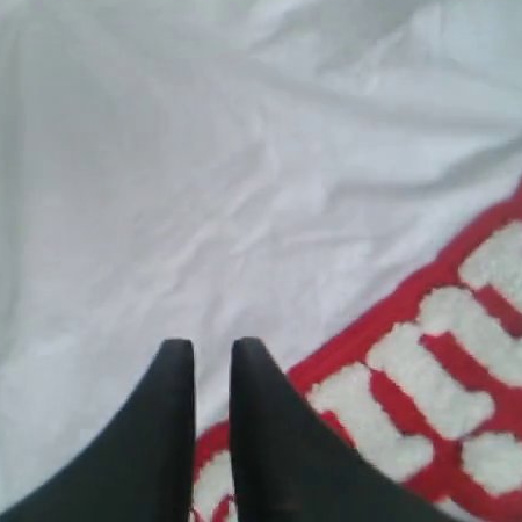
Reading the photo right to left like a line of Arabic text, do you come to the shirt seen at (129,139) after or before the photo's centre?
A: before B: after
=> B
If I flick the lettering seen at (466,338) sideways toward whichever left-or-right border of the image is farthest, does it go left or right?
A: right B: left
=> B
